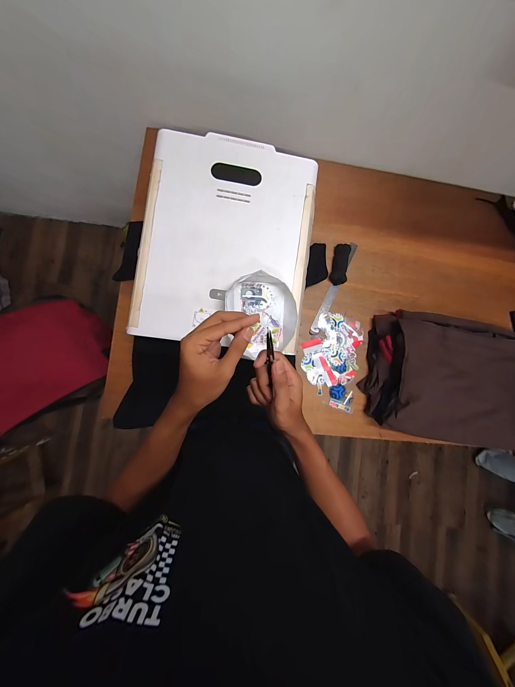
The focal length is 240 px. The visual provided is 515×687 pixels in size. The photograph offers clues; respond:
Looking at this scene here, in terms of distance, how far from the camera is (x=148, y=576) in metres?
0.213

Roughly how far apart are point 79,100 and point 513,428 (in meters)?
2.396

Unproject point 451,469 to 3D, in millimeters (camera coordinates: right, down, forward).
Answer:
(1291, 839, 1623)

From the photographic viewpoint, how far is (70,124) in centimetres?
132.4

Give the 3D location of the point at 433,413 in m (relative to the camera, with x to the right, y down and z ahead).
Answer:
(0.498, 0.199, 0.689)

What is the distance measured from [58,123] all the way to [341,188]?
1557 mm

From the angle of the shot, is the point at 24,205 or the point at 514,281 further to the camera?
the point at 24,205

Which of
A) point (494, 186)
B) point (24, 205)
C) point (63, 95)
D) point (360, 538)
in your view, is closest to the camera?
point (360, 538)

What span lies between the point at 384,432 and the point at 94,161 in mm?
2068

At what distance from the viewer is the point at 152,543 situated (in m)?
0.237

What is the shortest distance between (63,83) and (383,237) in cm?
174.5

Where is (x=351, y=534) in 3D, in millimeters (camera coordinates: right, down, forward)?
(144, 292, 373)

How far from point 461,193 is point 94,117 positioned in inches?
73.54

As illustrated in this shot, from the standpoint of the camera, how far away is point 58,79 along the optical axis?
3.991ft

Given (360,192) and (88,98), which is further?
(88,98)

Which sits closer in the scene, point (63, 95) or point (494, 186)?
point (494, 186)

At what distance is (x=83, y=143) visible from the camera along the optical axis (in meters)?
1.389

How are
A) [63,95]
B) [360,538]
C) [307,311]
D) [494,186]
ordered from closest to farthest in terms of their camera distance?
1. [360,538]
2. [307,311]
3. [494,186]
4. [63,95]

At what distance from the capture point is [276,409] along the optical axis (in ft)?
1.105

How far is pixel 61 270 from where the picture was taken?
150.0 cm

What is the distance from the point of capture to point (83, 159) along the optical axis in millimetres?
1428

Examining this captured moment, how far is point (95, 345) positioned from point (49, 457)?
34.90 inches

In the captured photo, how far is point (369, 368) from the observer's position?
0.773m
